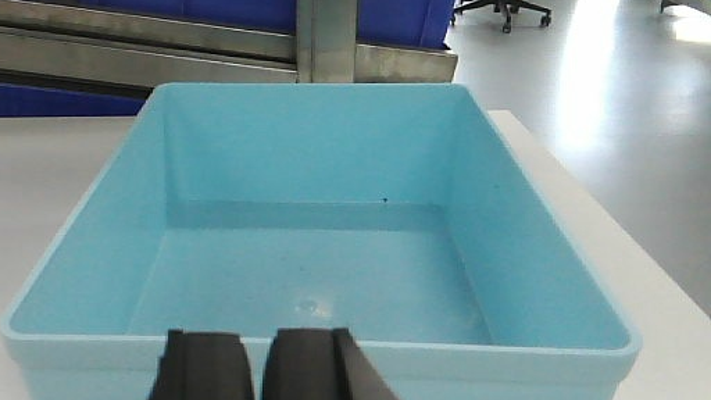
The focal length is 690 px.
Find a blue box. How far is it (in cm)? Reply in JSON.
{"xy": [372, 210], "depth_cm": 55.1}
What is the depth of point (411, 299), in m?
0.443
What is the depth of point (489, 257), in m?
0.422
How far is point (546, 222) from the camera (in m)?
0.339
